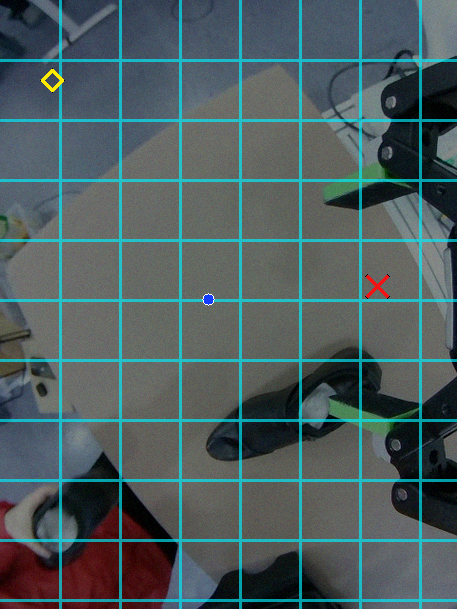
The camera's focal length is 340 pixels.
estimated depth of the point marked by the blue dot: 495 mm.
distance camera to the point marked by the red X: 457 mm.
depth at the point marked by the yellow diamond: 1435 mm.
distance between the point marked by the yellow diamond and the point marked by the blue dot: 1822 mm.
